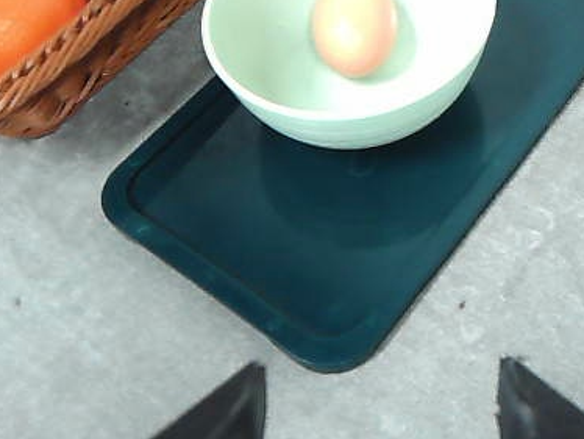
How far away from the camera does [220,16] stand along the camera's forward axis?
339mm

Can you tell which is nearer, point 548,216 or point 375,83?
point 548,216

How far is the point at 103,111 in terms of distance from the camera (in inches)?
15.74

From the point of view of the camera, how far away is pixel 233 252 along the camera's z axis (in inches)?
13.13

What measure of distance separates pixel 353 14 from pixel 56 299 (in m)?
0.20

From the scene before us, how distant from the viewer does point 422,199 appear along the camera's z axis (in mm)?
328

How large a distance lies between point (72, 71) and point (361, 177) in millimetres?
153

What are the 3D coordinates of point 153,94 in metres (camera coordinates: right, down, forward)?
(-0.075, -0.069, 0.400)

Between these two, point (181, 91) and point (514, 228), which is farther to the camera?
point (181, 91)

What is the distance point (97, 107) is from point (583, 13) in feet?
0.88

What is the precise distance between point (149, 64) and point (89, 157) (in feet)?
0.22

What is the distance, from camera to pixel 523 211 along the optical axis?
0.32m

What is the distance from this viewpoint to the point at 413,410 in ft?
0.94

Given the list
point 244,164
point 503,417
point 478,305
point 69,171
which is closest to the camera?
point 503,417

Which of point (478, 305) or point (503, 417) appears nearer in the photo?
point (503, 417)

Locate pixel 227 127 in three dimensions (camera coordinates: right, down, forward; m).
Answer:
(-0.033, -0.048, 0.373)

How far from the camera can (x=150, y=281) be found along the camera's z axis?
0.34 metres

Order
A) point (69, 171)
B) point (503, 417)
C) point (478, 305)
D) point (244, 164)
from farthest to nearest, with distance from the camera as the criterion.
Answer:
point (69, 171)
point (244, 164)
point (478, 305)
point (503, 417)

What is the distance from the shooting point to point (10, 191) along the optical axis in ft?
1.26

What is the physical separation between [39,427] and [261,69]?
0.19 metres

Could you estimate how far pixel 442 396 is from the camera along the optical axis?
28.6cm

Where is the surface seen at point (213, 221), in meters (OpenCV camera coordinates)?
(-0.037, 0.001, 0.345)

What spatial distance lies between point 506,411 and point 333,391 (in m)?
0.19
